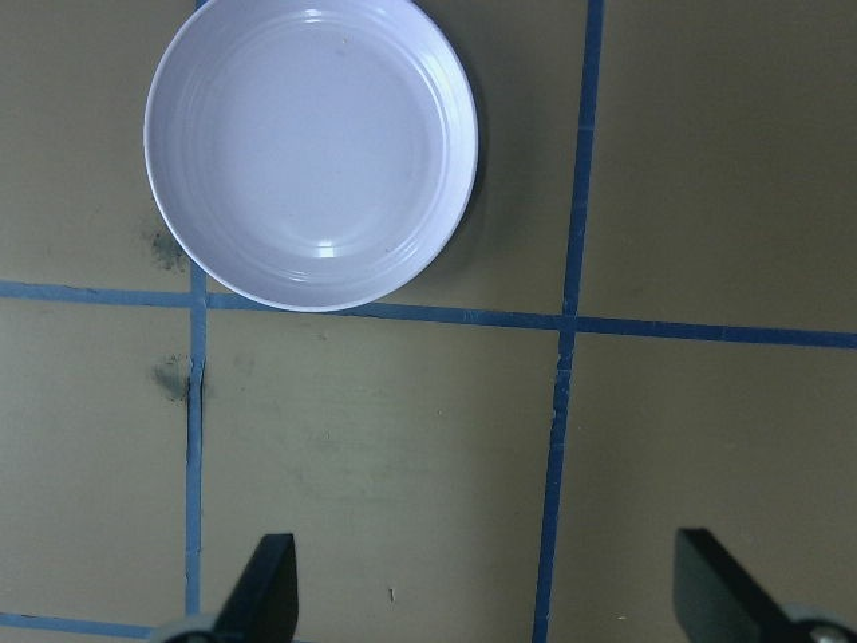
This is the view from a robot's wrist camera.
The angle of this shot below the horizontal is 82°.
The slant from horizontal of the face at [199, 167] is 24°.
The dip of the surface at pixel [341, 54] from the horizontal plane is 2°.
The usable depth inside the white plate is 0.021 m.
